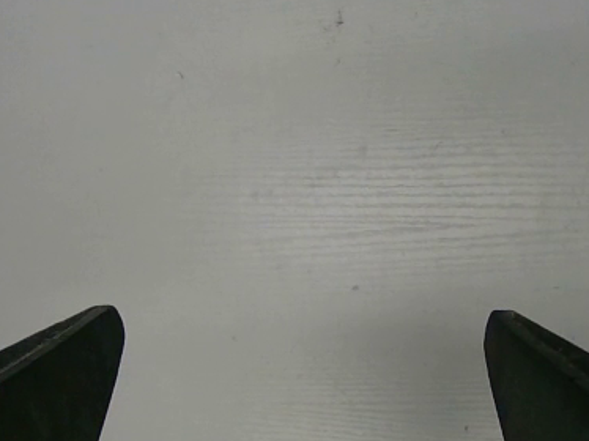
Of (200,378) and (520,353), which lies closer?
(520,353)

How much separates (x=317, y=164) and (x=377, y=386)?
0.124m

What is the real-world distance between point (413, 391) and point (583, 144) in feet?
0.502

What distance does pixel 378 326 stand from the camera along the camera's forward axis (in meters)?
0.324

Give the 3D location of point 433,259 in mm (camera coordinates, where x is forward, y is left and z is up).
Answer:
(318, -73, -20)

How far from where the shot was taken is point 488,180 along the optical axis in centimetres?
31.3

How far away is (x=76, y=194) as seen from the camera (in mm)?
374

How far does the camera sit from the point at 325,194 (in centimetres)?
33.5

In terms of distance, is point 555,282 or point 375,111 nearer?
point 555,282

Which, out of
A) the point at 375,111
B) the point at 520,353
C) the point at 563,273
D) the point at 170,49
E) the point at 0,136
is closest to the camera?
the point at 520,353

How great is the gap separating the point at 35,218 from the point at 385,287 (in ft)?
0.708

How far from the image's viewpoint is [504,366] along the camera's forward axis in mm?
130

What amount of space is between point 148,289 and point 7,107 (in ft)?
0.481

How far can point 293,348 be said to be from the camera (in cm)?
33.5

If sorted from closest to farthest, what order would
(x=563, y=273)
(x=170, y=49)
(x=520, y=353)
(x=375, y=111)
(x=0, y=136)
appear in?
1. (x=520, y=353)
2. (x=563, y=273)
3. (x=375, y=111)
4. (x=170, y=49)
5. (x=0, y=136)

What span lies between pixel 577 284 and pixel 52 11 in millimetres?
340

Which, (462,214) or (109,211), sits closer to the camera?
(462,214)

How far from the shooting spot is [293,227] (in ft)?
1.111

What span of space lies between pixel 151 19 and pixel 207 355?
0.645 feet

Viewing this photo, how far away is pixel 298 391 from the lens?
332 mm

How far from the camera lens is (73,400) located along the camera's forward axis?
0.405ft

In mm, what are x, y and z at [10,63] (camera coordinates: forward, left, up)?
(391, 175, 96)

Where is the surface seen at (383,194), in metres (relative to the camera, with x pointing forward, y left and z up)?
(0.327, -0.048, 0.014)
